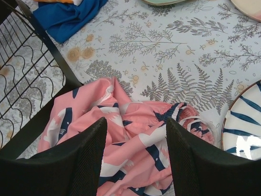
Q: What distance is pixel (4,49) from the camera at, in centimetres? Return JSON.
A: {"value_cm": 52.9}
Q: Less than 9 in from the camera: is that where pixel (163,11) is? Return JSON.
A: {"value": false}
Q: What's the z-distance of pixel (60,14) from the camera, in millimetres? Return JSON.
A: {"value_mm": 463}
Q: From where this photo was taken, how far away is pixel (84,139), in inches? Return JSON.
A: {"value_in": 3.8}
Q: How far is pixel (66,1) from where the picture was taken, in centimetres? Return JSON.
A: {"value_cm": 43.0}
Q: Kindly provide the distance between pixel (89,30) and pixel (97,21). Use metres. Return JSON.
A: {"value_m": 0.029}
